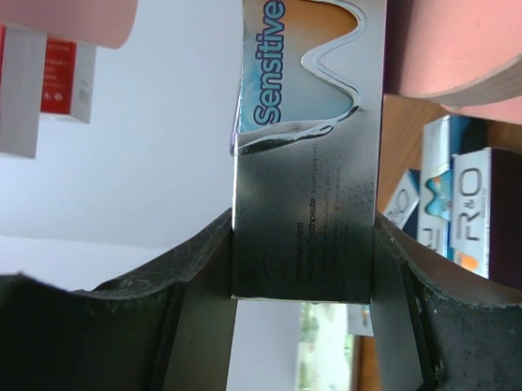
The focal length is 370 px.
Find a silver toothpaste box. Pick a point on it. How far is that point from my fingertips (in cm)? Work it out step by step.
Where the fingertips would meet: pixel (303, 216), depth ≈ 14.9 cm
Silver toothpaste box: pixel (309, 119), depth ≈ 11.9 cm
Forward = object depth - fingertip depth = 11.9 - 14.9 = -3.0 cm
Right of the fingertips ≈ 0.2 cm
Down from the fingertips ≈ -3.5 cm
Total distance = √(forward² + right² + down²) = √((-3.0)² + 0.2² + (-3.5)²) = 4.6 cm
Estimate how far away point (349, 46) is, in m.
0.118
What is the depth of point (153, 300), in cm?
6.4
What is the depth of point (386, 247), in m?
0.109
